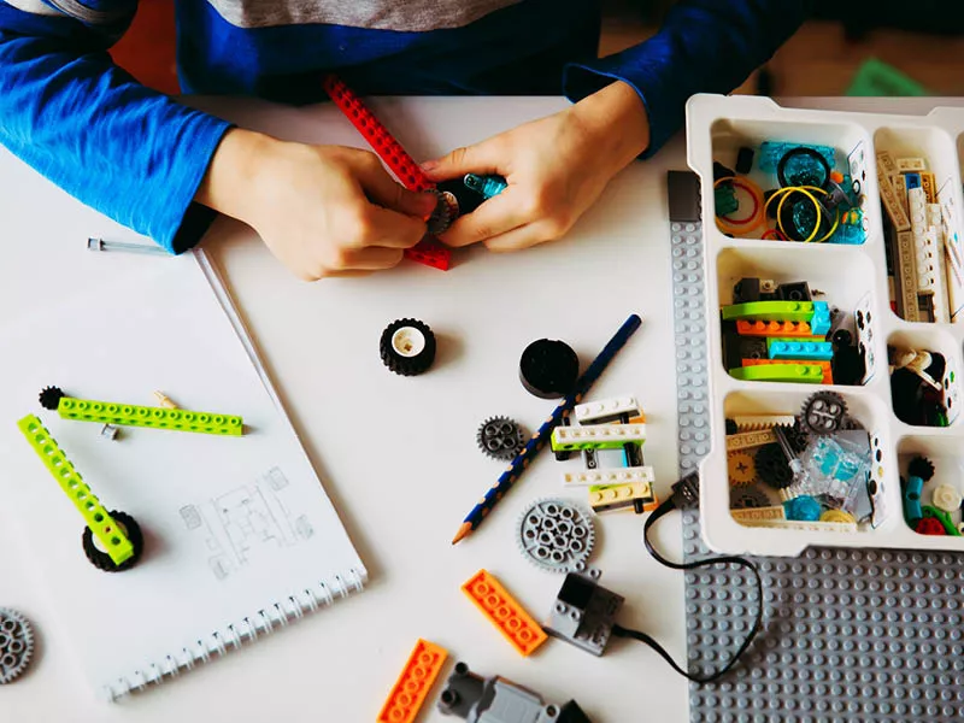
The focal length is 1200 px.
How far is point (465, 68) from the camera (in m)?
0.723
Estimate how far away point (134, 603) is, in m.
0.591
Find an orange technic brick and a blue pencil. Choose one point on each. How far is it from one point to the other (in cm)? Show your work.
Orange technic brick: pixel (504, 612), depth ≈ 59.2 cm
Blue pencil: pixel (548, 429), depth ≈ 62.4 cm
Difference across the image ≈ 9.1 cm
Depth difference = 62.4 − 59.2 = 3.2 cm
Straight-line distance = √(difference across the image² + depth difference²) = √(9.1² + 3.2²) = 9.6 cm
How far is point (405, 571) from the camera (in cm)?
60.1
